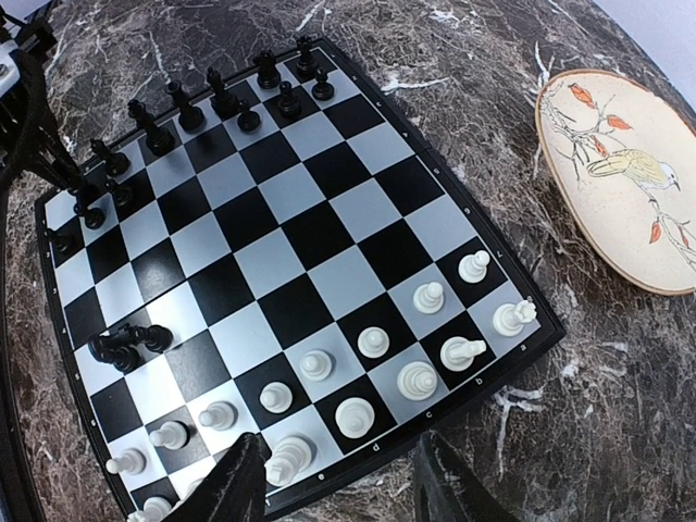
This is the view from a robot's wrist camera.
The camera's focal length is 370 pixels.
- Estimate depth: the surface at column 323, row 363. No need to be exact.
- 0.18 meters.
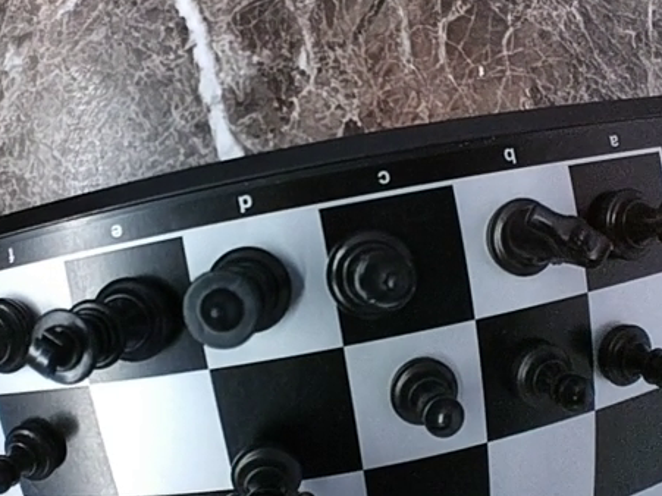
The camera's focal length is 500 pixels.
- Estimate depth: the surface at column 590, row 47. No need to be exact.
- 0.13 meters.
